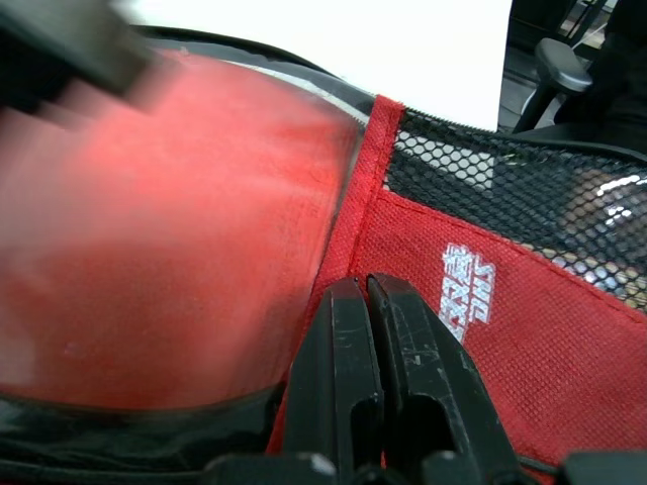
the white logo at (468, 292) depth: 4.4 inches
deeper of the spot at (374, 353) and the spot at (311, 227): The spot at (311, 227)
the spot at (258, 412) vs the spot at (453, 205) farther: The spot at (453, 205)
farther object (the spot at (93, 299) | the spot at (465, 168)): The spot at (465, 168)
the spot at (252, 370) depth value: 3.7 inches
Euclidean distance the spot at (465, 168) to the white logo at (468, 292): 1.9 inches
